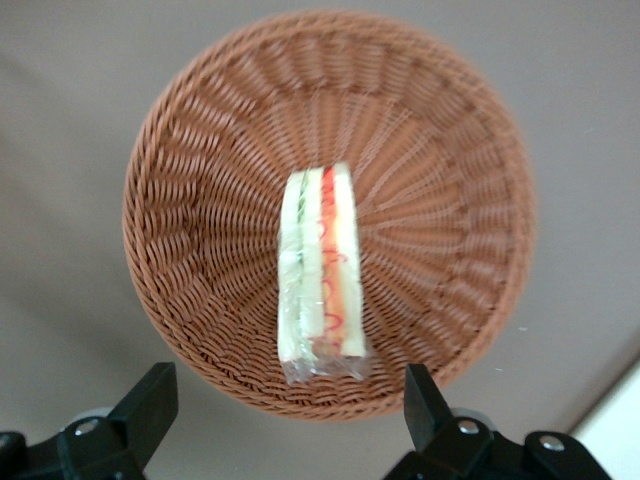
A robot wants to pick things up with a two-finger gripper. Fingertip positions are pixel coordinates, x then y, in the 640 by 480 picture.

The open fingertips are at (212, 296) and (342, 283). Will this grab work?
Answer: No

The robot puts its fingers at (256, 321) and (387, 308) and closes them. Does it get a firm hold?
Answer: Yes

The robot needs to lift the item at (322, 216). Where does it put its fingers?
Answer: [[257, 309], [385, 307]]

